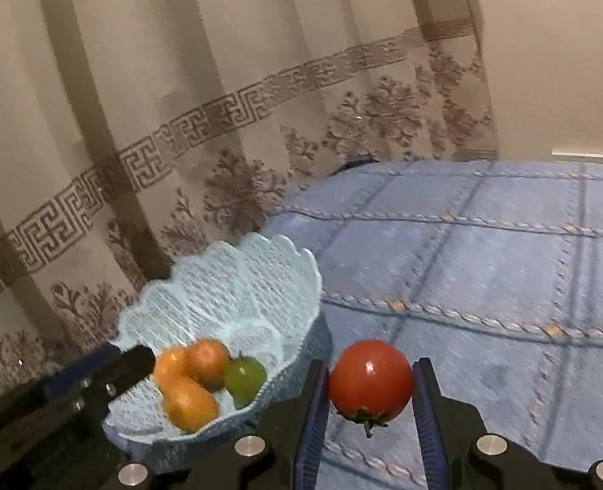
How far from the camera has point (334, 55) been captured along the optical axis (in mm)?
611

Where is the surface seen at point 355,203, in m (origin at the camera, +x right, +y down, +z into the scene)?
(0.067, -0.053, 0.490)

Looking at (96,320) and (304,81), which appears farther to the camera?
(304,81)

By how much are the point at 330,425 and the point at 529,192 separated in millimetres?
326

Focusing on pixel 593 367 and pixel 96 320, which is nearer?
pixel 593 367

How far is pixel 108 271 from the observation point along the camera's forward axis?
1.194 ft

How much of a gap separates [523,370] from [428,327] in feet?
0.264

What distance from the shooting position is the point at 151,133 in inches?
15.25

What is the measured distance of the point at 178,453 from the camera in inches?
10.25

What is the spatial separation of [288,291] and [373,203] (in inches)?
7.21

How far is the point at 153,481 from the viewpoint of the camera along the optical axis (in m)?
0.068

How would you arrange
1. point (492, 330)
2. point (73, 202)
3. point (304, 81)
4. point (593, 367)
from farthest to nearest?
1. point (304, 81)
2. point (73, 202)
3. point (492, 330)
4. point (593, 367)

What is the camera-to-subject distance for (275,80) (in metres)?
0.588

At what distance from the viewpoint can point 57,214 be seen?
31.7 cm

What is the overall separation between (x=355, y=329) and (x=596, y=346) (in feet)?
0.606

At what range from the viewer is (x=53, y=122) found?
359 millimetres

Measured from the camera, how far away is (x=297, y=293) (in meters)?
0.336

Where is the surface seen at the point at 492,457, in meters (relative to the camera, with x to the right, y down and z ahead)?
(0.038, 0.044, 0.065)

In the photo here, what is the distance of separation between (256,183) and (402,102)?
13.98 inches

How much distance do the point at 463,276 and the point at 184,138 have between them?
0.389 m

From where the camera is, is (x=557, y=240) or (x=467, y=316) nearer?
(x=467, y=316)

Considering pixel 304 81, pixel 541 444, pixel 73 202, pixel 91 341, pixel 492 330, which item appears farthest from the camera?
pixel 304 81

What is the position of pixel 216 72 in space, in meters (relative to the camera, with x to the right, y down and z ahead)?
(-0.116, -0.221, 0.468)
